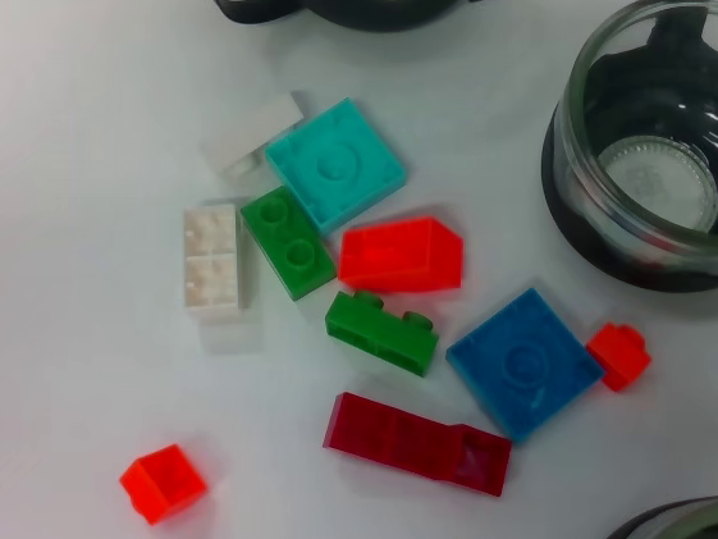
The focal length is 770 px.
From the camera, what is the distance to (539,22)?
0.260 metres

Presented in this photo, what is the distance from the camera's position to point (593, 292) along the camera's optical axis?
229mm

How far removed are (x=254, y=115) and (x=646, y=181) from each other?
12.4 centimetres

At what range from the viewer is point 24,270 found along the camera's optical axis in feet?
0.777

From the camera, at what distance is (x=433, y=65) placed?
0.840 ft

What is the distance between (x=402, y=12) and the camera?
0.243 meters

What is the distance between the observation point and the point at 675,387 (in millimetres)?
219

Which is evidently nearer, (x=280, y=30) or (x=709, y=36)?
(x=709, y=36)

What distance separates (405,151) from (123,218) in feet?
0.293

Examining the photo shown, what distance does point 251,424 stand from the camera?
219mm

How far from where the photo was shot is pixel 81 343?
229 millimetres

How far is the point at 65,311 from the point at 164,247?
0.033 meters

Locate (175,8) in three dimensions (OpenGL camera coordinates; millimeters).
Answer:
(-62, 88, -266)

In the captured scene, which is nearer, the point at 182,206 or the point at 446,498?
the point at 446,498

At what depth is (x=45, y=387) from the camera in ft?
0.737

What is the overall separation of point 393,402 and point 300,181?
71mm

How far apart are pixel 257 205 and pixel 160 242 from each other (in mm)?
33

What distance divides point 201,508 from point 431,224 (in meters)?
0.100

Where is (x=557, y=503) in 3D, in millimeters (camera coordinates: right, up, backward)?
(54, -64, -210)

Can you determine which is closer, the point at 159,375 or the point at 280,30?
the point at 159,375

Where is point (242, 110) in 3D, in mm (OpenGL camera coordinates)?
(-38, 51, -253)
